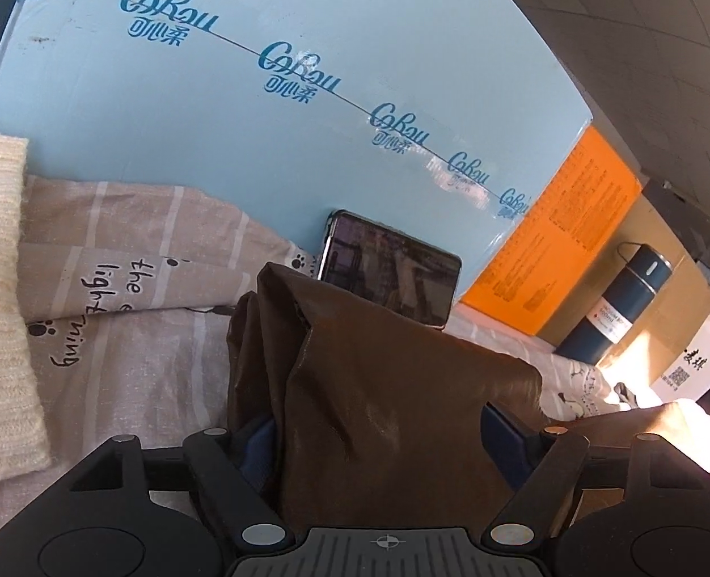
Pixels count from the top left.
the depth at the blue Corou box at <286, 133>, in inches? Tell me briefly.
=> The blue Corou box at <286, 133> sits 9.6 in from the camera.
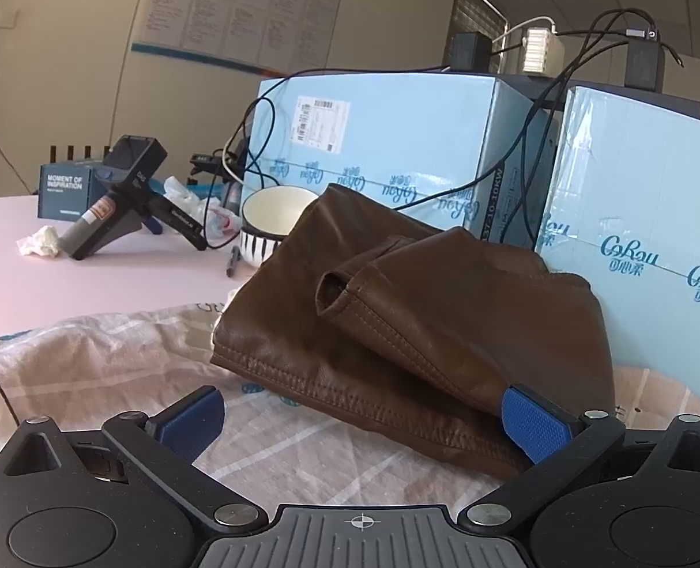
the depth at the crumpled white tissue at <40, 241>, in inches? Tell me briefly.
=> The crumpled white tissue at <40, 241> sits 17.2 in from the camera.
